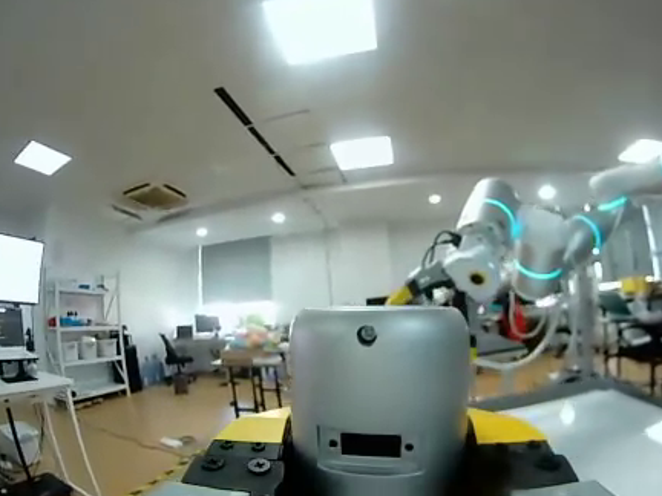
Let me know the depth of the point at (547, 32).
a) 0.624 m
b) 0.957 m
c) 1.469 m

c)

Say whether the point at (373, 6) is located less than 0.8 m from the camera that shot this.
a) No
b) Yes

a)

